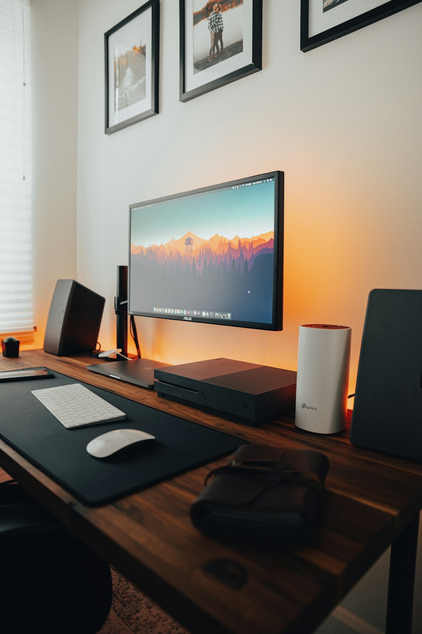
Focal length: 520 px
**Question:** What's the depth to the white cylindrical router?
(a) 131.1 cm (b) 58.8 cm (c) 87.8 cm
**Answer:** (c)

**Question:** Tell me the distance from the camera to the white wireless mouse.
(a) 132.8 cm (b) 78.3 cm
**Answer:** (b)

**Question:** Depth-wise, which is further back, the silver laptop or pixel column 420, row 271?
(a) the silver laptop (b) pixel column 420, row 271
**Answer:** (a)

